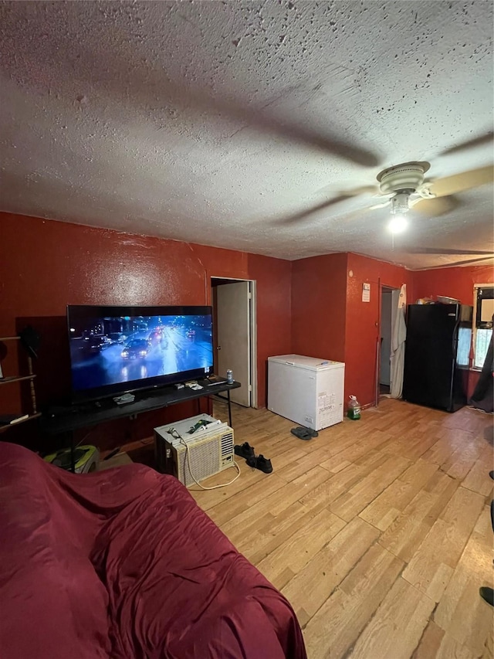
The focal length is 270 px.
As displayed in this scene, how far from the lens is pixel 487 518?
1.97 metres

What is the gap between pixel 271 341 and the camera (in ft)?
13.6

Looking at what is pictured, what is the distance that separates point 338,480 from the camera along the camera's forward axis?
2371 millimetres

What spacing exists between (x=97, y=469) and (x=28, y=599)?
1.81m

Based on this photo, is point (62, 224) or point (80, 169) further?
point (62, 224)

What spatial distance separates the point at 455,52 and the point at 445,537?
2.51m

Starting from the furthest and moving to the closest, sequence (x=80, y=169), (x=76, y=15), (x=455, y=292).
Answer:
(x=455, y=292), (x=80, y=169), (x=76, y=15)

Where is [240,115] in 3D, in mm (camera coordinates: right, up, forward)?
(-25, 819, 1036)

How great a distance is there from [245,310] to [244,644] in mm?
3373

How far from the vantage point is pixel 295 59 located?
2.65 ft

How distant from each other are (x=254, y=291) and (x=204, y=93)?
2.96 m

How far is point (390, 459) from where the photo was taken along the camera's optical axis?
8.86ft

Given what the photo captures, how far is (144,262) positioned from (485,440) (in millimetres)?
4321

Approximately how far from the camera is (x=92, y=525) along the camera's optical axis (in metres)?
1.36

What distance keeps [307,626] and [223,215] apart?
2525 millimetres

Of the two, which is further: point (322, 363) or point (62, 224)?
point (322, 363)

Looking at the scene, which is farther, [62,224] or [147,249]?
[147,249]

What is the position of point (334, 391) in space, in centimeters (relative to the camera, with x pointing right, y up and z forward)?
(111, -78, 343)

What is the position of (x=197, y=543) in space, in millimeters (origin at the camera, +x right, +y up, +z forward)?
(-230, -989, 1251)

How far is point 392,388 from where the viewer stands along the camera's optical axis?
4.58 m

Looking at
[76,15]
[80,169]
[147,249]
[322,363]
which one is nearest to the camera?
[76,15]

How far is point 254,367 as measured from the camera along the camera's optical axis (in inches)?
157

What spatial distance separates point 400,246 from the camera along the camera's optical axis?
3.19 metres
